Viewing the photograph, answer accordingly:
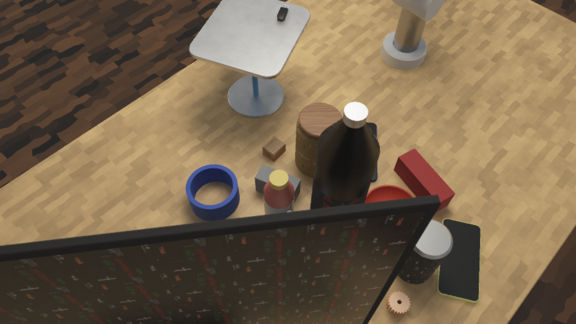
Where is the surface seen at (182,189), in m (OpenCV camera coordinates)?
(-0.198, 0.052, 0.874)

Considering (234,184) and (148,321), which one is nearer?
(148,321)

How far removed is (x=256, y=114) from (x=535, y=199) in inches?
22.22

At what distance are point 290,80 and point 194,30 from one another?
5.117 feet

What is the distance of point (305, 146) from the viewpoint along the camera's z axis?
0.810 meters

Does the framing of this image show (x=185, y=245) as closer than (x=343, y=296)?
Yes

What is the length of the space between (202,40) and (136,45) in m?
1.682

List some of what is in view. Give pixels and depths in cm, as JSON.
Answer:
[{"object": "bottle", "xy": [278, 193], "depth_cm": 73.8}, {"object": "phone", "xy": [461, 263], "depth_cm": 79.1}]

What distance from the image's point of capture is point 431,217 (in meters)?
0.365

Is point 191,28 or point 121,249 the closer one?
point 121,249

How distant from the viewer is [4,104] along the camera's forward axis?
2132mm

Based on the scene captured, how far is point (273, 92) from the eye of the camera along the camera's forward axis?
3.272 ft

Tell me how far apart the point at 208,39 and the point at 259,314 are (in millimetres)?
509

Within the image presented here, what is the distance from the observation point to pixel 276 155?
895 mm

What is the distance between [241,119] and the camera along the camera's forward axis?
0.967 metres

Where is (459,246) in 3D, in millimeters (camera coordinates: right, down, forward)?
(299, 147, 808)

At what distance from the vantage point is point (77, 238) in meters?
0.326

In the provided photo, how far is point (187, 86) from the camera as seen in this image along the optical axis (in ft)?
3.331
